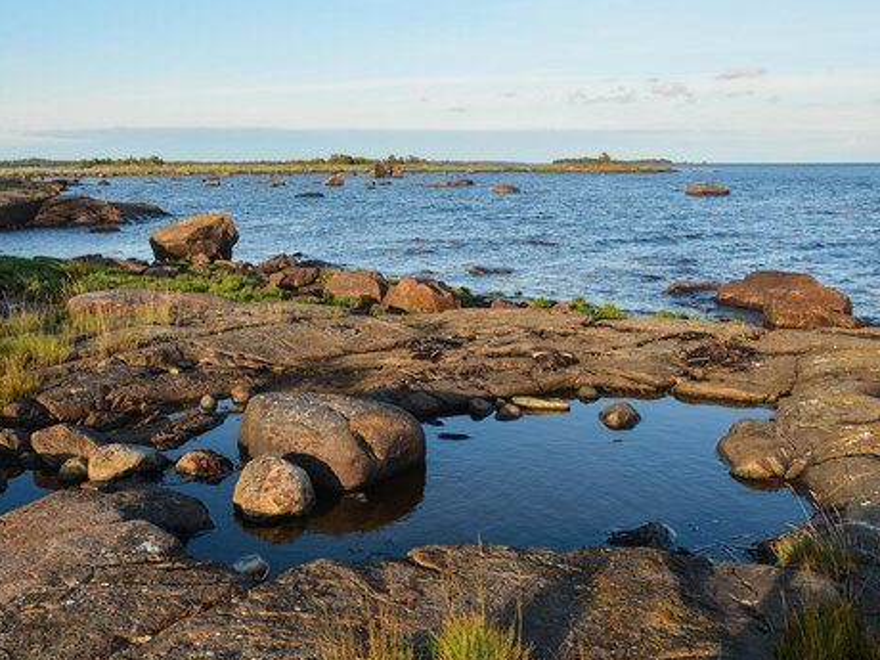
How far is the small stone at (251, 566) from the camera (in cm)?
828.5
